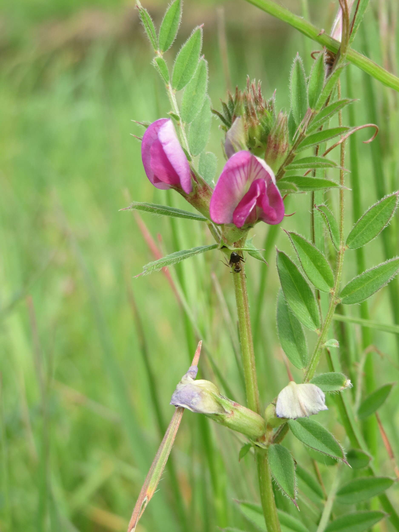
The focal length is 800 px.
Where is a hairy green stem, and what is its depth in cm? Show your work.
Location: (253, 398)
Opposite edges: (239, 245), (271, 530)
Span in the image = √((271 - 239)² + (530 - 245)²) = 287 px
Physical span ≈ 6.1 cm
Distance = focal length · physical span / span in the image = 800 · 6.1 / 287 = 17.0 cm
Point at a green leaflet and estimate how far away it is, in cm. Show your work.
Location: (174, 258)
Opposite edges: (135, 275), (216, 243)
Span in the image = √((216 - 135)² + (275 - 243)²) = 87 px
Physical span ≈ 1.8 cm
Distance = focal length · physical span / span in the image = 800 · 1.8 / 87 = 16.6 cm
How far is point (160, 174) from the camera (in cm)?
16.6
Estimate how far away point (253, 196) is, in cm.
15.9
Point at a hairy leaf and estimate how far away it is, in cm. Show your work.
Location: (166, 210)
Opposite edges: (123, 209), (207, 220)
Span in the image = √((207 - 123)² + (220 - 209)²) = 85 px
Physical span ≈ 1.8 cm
Distance = focal length · physical span / span in the image = 800 · 1.8 / 85 = 16.9 cm
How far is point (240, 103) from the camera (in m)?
0.166
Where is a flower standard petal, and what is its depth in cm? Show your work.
Location: (165, 157)
Opposite edges: (153, 122), (186, 193)
Span in the image = √((186 - 153)² + (193 - 122)²) = 78 px
Physical span ≈ 1.6 cm
Distance = focal length · physical span / span in the image = 800 · 1.6 / 78 = 16.4 cm
